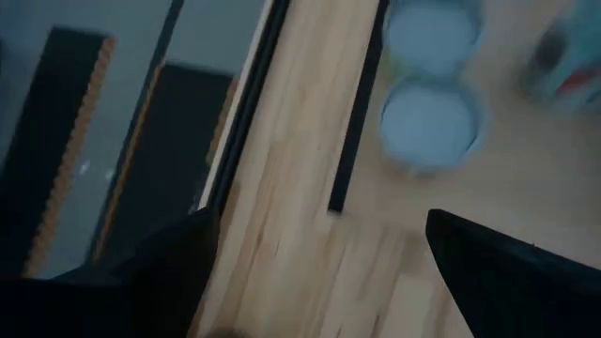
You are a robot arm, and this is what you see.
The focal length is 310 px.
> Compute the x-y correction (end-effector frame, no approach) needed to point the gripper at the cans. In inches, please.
Right: 2.8 inches, then up: 0.7 inches
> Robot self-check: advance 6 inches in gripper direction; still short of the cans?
No
